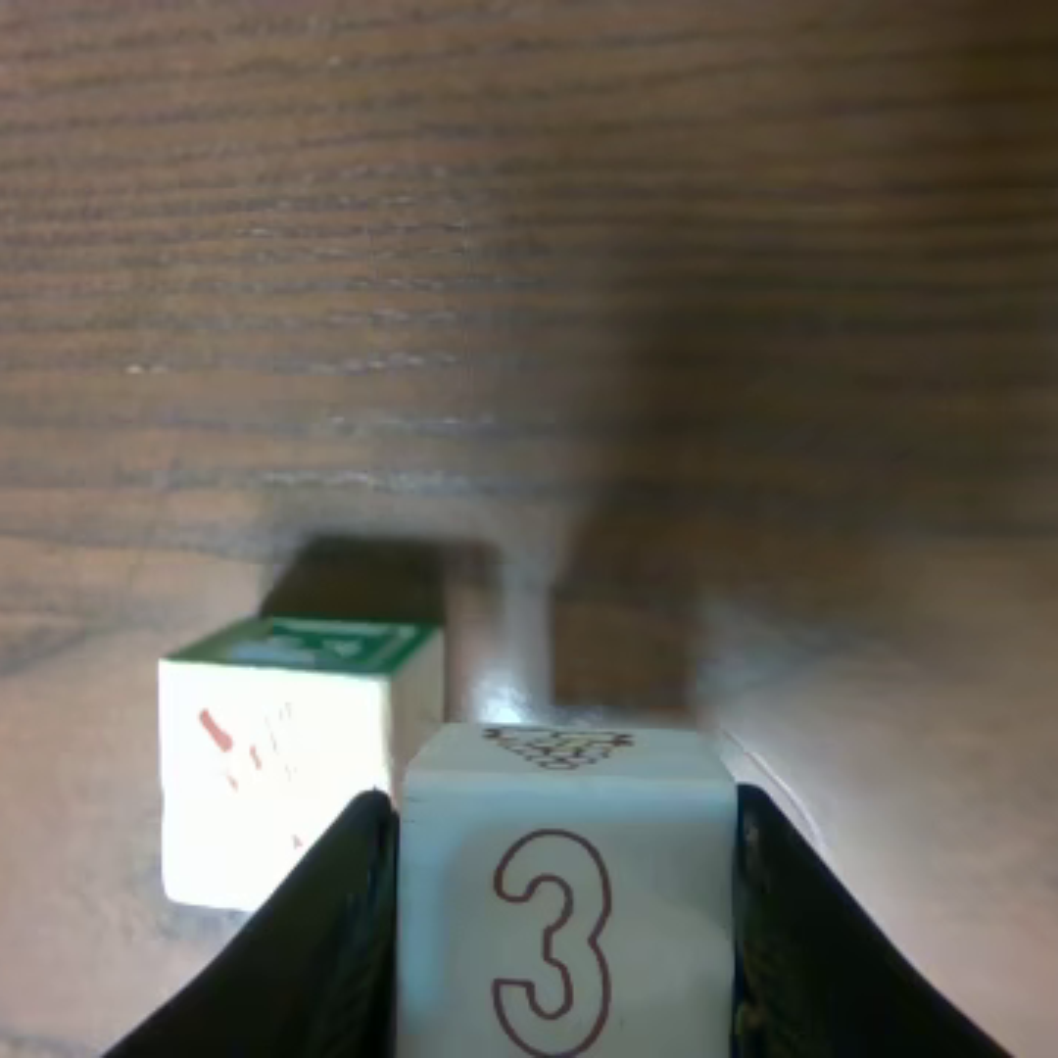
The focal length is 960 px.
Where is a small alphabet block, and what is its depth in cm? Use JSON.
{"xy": [565, 824], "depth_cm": 8.1}
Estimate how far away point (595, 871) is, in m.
0.081
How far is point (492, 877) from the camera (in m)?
0.081
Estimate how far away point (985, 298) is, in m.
0.127
